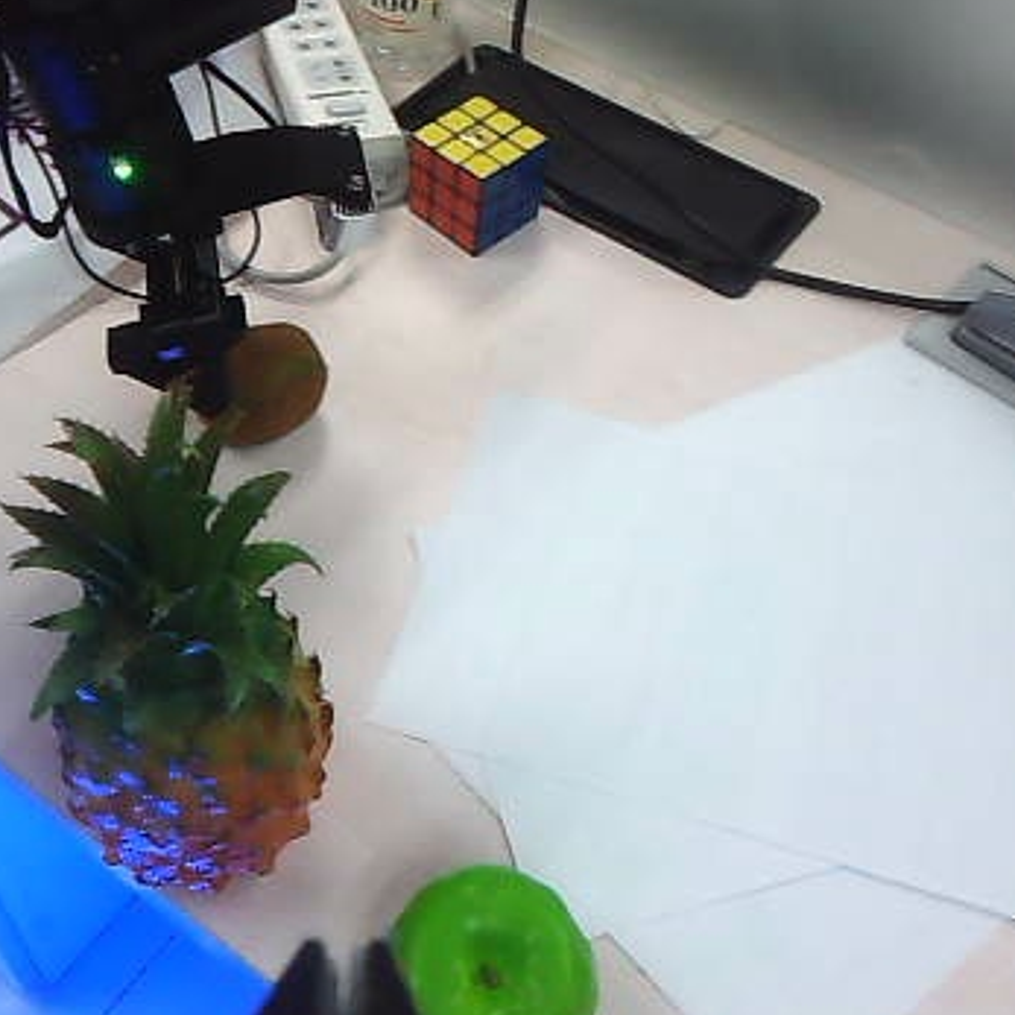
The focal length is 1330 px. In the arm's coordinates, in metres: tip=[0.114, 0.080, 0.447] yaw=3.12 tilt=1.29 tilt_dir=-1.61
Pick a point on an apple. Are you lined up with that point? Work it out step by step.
Apple: at (492, 990)
Where the gripper would land, going straight down: below the picture
Error right in the picture: about 0.038 m
Error up in the picture: about 0.136 m
Picture right, in the arm's axes = (cos(yaw), sin(yaw)) = (cos(3.12), sin(3.12)) = (-1.000, 0.022)
Picture up, in the arm's axes = (-sin(yaw), cos(yaw)) = (-0.022, -1.000)
Move = error right * picture right + error up * picture up = 0.038 * (-1.000, 0.022) + 0.136 * (-0.022, -1.000) = (-0.041, -0.135) m
New position = tip + move = (0.114, 0.080) + (-0.041, -0.135) = (0.073, -0.055) m
Length of the move = sqrt((-0.041)^2 + (-0.135)^2) = 0.141 m
Lined up (within 0.02 m)? 0.141 >= 0.02, so no
